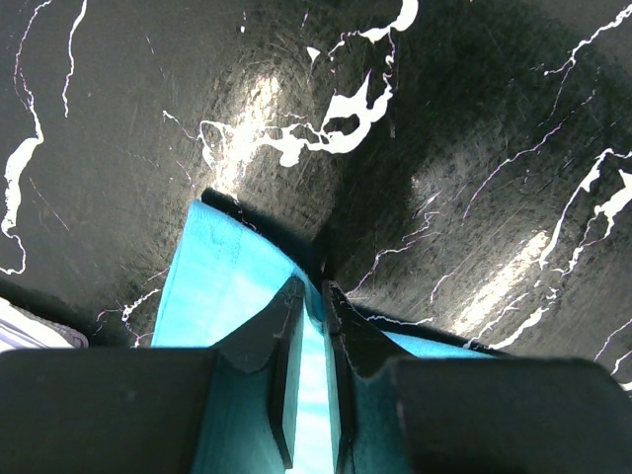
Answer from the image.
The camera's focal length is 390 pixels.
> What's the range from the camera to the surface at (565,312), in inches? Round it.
roughly 6 in
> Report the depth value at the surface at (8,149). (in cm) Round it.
roughly 14 cm
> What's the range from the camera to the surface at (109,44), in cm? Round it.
roughly 12 cm
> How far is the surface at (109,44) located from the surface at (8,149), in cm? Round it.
roughly 6 cm
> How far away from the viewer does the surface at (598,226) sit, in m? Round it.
roughly 0.13 m
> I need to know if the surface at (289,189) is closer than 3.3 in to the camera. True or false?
false
